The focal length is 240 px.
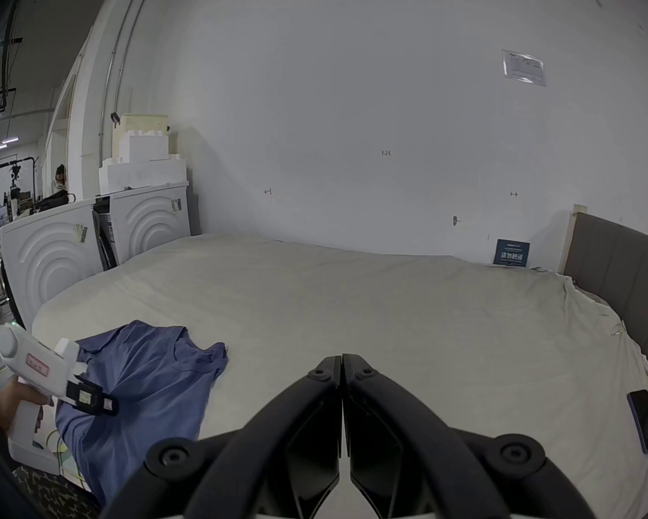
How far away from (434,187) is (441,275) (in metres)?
0.420

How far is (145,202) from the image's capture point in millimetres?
1112

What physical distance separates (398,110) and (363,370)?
113.8cm

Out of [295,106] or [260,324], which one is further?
[295,106]

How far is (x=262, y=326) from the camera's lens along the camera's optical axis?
0.553 metres

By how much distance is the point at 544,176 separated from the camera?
730mm

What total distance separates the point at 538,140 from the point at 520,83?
0.937 ft

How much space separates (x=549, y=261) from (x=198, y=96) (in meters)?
2.365

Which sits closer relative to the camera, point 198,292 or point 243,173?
point 198,292

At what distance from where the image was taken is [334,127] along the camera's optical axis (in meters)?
1.051

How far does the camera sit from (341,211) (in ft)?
3.842

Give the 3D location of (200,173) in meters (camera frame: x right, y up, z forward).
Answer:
(-0.873, 0.584, 1.474)

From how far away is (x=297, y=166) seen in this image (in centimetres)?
118.8

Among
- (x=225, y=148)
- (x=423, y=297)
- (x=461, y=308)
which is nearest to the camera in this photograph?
(x=461, y=308)

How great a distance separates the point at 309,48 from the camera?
37.25 inches

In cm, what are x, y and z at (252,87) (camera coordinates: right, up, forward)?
(-44.4, 99.1, 113.6)

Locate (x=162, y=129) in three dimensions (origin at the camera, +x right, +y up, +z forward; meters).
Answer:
(-1.138, 0.871, 1.267)

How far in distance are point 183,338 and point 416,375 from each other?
514mm

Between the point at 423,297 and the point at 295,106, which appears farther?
the point at 295,106

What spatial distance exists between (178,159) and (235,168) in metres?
0.445

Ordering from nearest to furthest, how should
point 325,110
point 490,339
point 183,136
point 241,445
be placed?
point 241,445, point 490,339, point 325,110, point 183,136

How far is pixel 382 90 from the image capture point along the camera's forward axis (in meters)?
0.907

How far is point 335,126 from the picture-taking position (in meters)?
1.048
